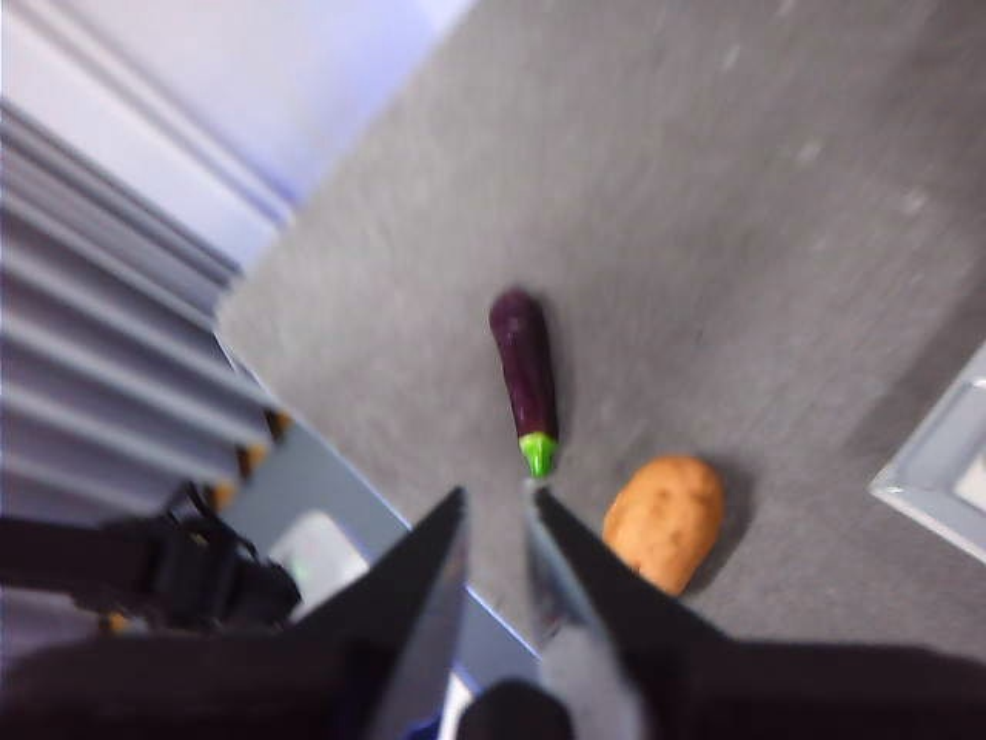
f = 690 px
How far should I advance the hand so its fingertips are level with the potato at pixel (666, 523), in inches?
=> 9.2 in
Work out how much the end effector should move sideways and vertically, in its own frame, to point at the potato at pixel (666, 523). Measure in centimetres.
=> right 9.5 cm / down 16.1 cm
